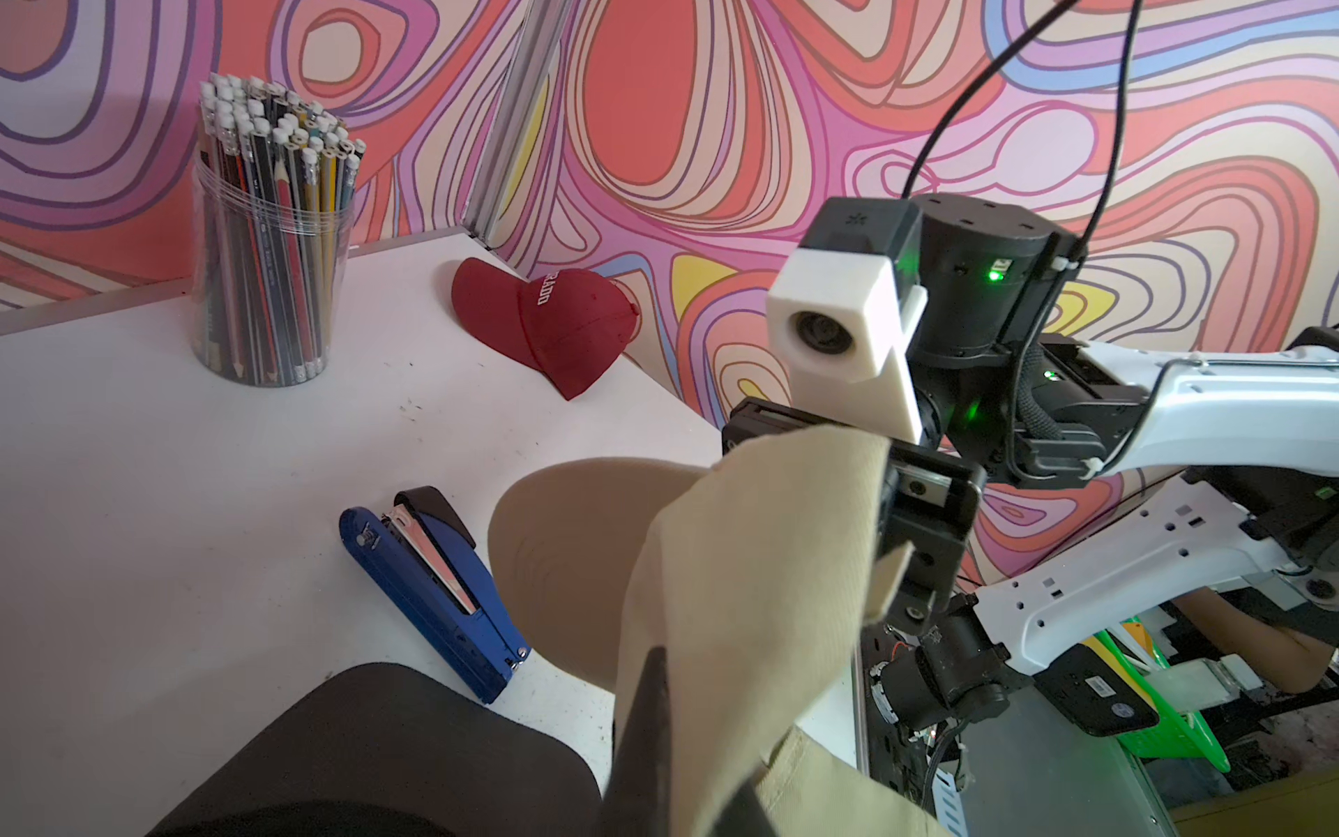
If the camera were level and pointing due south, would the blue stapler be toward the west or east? east
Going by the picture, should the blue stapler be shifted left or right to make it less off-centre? right
